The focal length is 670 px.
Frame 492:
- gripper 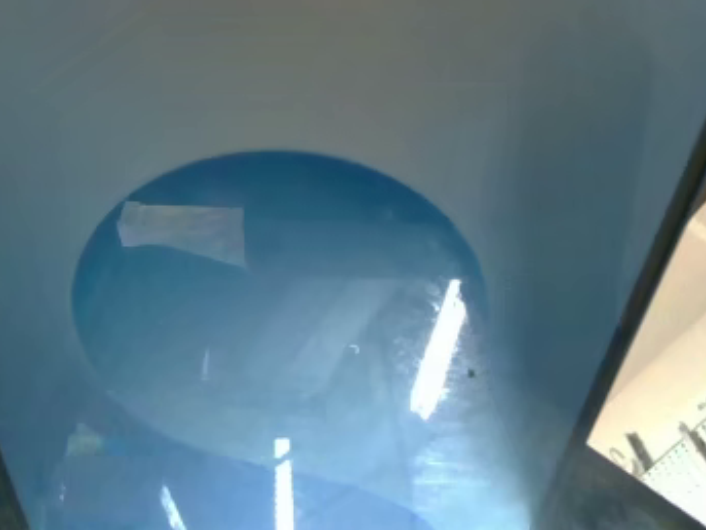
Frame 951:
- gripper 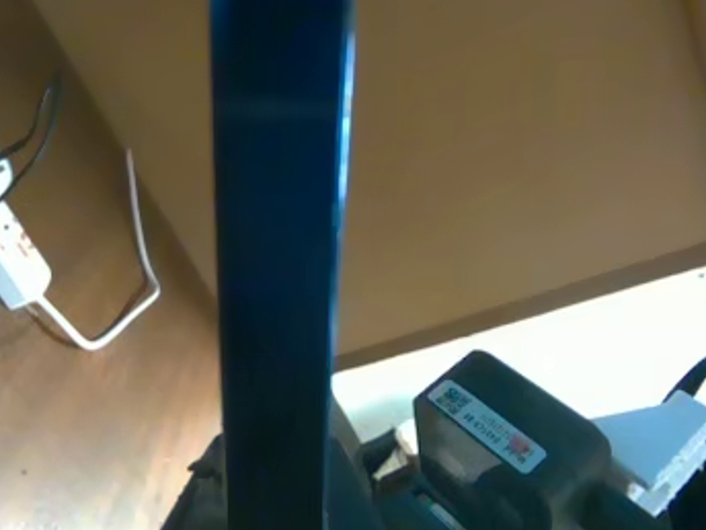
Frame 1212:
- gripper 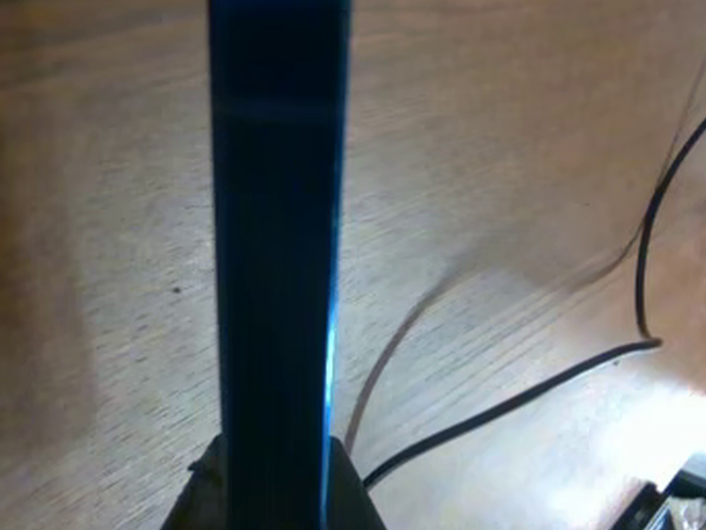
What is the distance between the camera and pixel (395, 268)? Roughly 23.5 centimetres.
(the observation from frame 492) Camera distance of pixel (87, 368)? Roughly 7.0 centimetres.
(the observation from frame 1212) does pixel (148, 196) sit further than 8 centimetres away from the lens Yes.
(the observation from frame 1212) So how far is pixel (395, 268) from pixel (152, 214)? Roughly 10.2 centimetres.
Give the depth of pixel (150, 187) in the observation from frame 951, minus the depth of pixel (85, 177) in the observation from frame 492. 93.1 centimetres.
